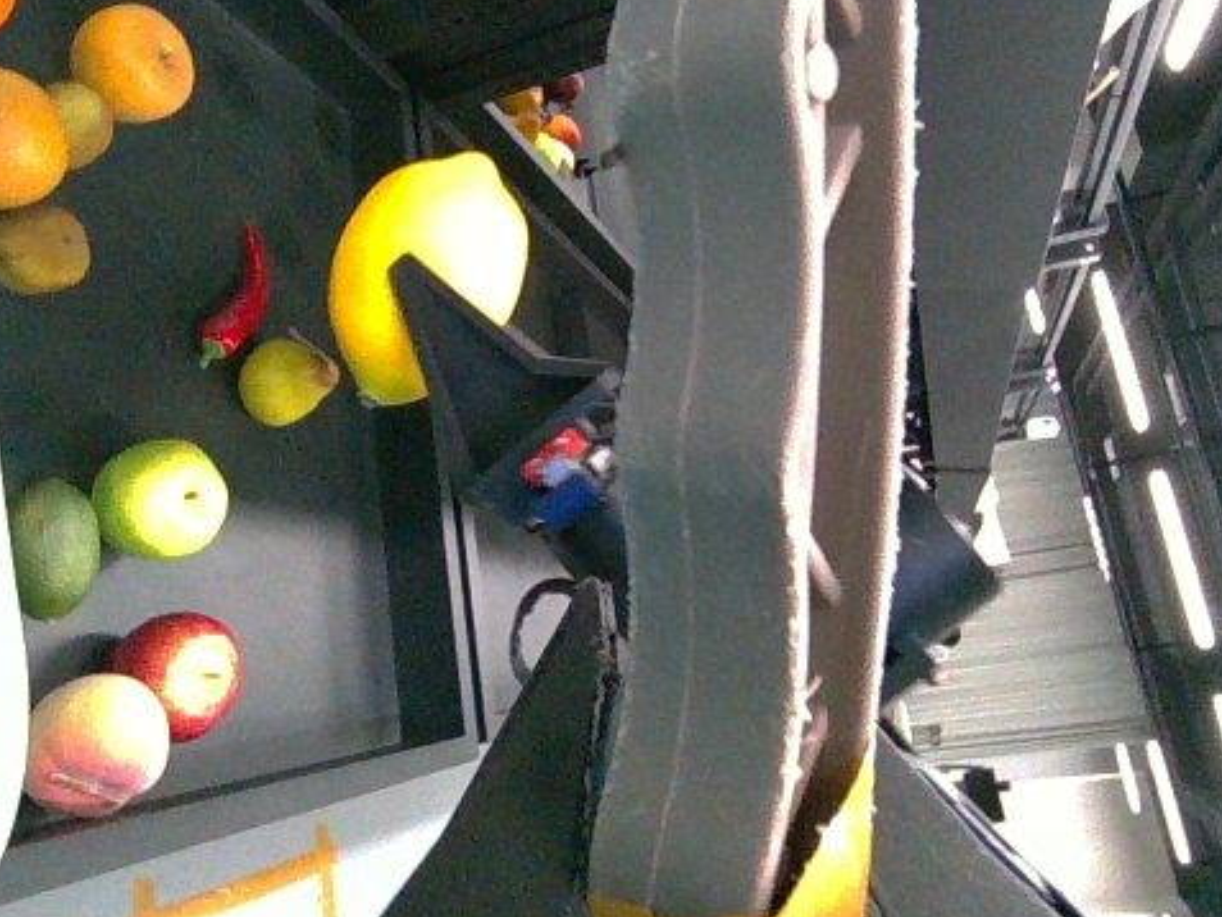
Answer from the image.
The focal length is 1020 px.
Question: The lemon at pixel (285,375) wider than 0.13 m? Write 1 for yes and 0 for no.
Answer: 0

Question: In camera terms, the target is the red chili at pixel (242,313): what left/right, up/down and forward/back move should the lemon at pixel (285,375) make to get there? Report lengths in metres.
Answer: 0.036 m left, 0.049 m up and 0.004 m forward

